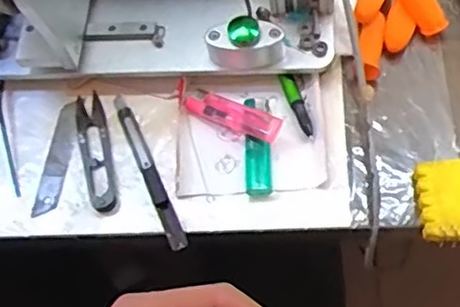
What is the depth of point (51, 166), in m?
0.496
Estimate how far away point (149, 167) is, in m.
0.480
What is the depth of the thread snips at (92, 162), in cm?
49.4
